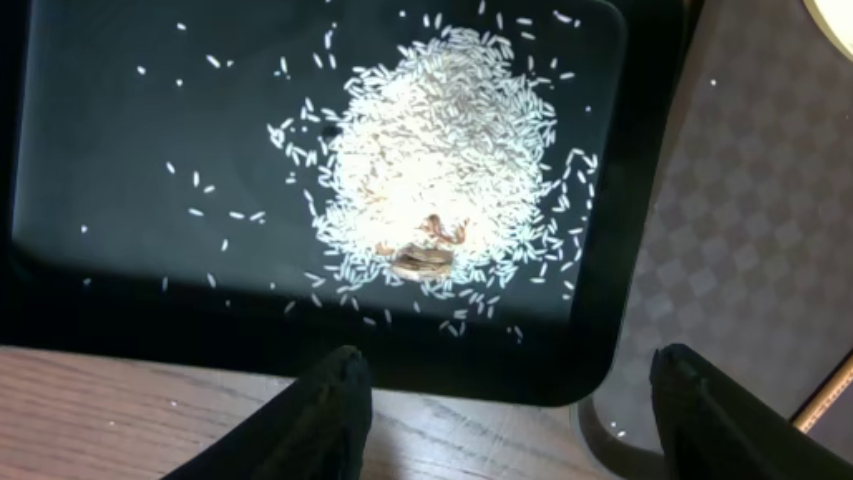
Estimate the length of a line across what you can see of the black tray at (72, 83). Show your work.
True size ≈ 26.3 cm
Edges: (24, 94), (653, 174)
Size in pixels = √((653 - 24)² + (174 - 94)²) = 634 px
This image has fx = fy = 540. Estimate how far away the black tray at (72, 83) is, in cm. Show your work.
Distance = focal length × true size / size in pixels = 540 × 26.3 / 634 = 22.4 cm
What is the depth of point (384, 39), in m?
0.232
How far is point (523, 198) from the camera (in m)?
0.250
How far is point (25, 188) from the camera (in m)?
0.223
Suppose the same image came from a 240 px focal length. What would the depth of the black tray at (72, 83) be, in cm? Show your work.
Distance = focal length × true size / size in pixels = 240 × 26.3 / 634 = 10.0 cm
